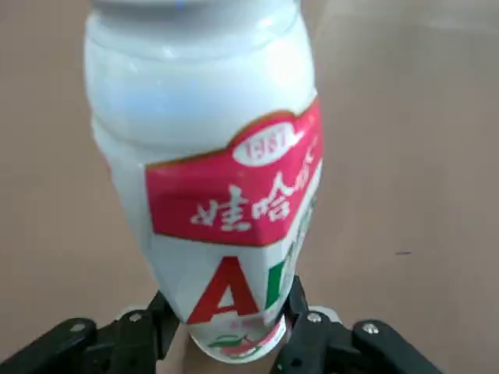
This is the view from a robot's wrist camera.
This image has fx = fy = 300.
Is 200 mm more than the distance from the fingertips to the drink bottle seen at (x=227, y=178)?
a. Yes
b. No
a
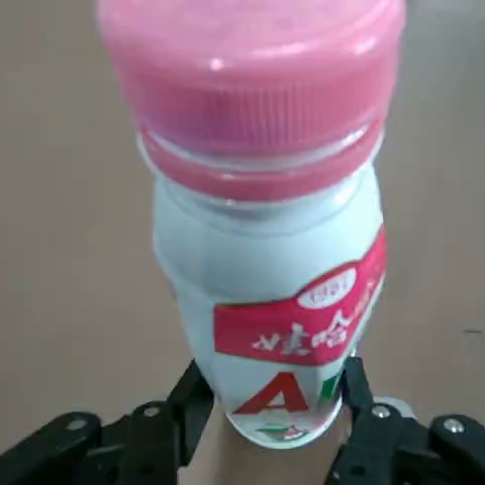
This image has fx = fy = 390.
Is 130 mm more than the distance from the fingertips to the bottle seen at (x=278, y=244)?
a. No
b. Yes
b
